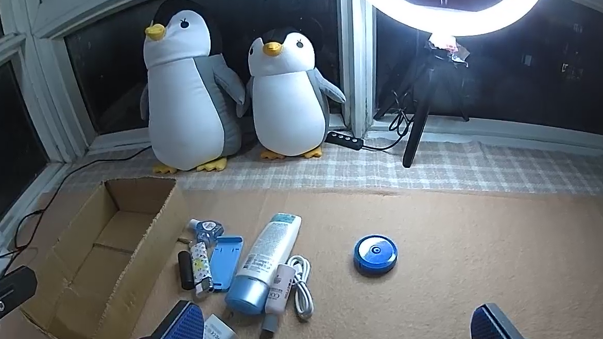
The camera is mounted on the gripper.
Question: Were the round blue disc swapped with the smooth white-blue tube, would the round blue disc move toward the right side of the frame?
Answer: no

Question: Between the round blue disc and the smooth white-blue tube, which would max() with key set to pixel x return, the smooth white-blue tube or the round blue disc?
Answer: the round blue disc

